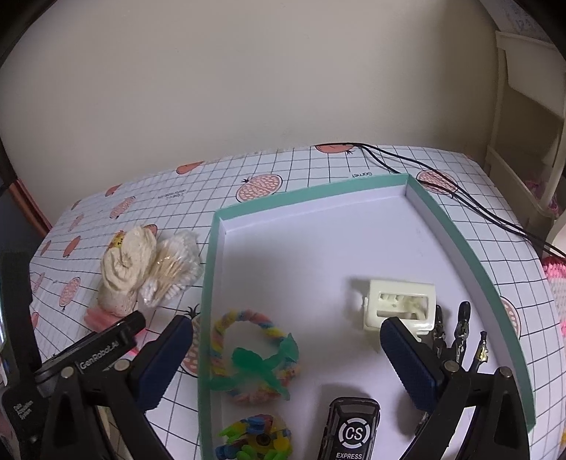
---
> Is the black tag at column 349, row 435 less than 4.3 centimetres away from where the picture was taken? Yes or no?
No
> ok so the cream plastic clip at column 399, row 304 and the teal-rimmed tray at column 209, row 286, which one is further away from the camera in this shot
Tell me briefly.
Farther: the teal-rimmed tray
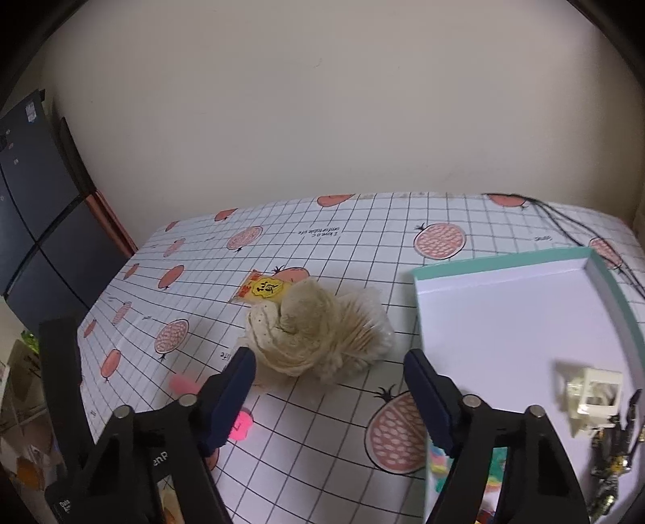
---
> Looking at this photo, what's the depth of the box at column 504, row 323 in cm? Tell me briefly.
Looks like 17.3 centimetres.
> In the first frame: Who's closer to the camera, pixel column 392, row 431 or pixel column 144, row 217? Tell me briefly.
The closer one is pixel column 392, row 431.
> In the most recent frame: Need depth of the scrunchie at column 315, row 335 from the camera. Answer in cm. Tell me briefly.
It's about 17.8 centimetres away.
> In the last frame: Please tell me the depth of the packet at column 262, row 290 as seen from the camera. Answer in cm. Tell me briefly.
Somewhere near 26.3 centimetres.
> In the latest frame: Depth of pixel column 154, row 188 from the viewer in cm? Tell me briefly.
About 73.4 centimetres.
